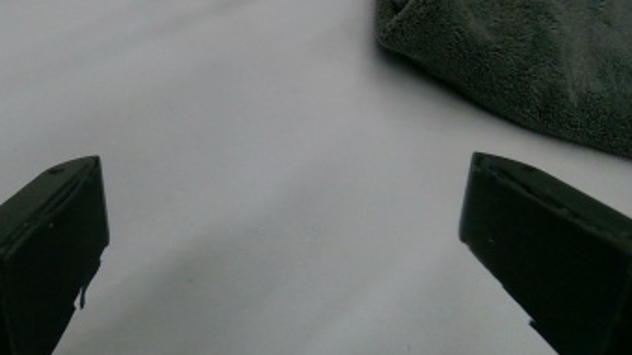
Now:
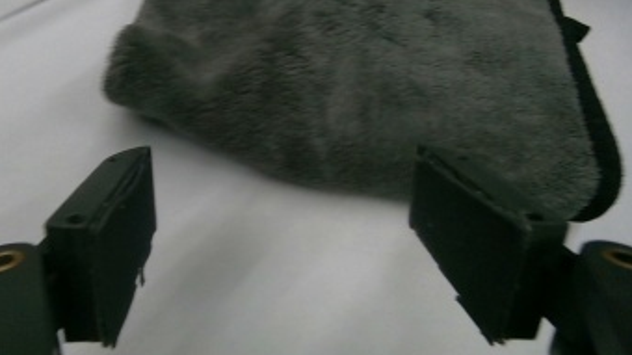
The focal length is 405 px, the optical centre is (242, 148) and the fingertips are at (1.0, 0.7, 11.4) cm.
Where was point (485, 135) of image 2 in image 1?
out of view
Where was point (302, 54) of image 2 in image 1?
[557, 20]
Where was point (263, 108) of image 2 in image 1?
[532, 56]
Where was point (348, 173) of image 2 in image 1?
[597, 121]
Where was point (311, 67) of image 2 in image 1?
[563, 31]
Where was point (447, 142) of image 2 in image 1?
out of view
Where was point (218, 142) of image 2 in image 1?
[492, 80]
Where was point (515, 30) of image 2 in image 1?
out of view
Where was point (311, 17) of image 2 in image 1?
out of view
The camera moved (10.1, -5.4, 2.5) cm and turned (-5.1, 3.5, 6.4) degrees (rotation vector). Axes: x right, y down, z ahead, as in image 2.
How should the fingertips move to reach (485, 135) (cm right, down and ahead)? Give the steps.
In image 1: out of view, so can't triangulate
Depth ≈ 16.5 cm
Right of the camera = (x − centre x) × depth ÷ focal length = (485 − 242) × 16.5 ÷ 405 = 9.9 cm
Down from the camera = (y − centre y) × depth ÷ focal length = (135 − 148) × 16.5 ÷ 405 = -0.5 cm
From the fingertips = (right, down, depth) − fingertips = (9.9, -0.5, 16.5) − (1.0, 0.7, 11.4) = (8.9, -1.2, 5.1) cm
Between the fingers? no
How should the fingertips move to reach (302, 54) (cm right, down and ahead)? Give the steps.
In image 1: (557, 20)
Lens distortion: small
Without the rotation = (557, 20) rotated by (5.1, -3.5, -6.4) degrees = (512, -47)
Shift in x = 512 − 302 = 210 px
Pixels from centre = 512 − 242 = 270 px
Depth = (focal length × move right − pixels from centre × move ahead) ÷ shift = (405 × 10.1 − 270 × 2.5) ÷ 210 = (4090.5 − 675) ÷ 210 = 3415.5 ÷ 210 = 16.3 cm
Right of the camera = (x − centre x) × depth ÷ focal length = (302 − 242) × 16.3 ÷ 405 = 2.4 cm
Down from the camera = (y − centre y) × depth ÷ focal length = (54 − 148) × 16.3 ÷ 405 = -3.8 cm
From the fingertips = (right, down, depth) − fingertips = (2.4, -3.8, 16.3) − (1.0, 0.7, 11.4) = (1.4, -4.5, 4.9) cm
Between the fingers? no
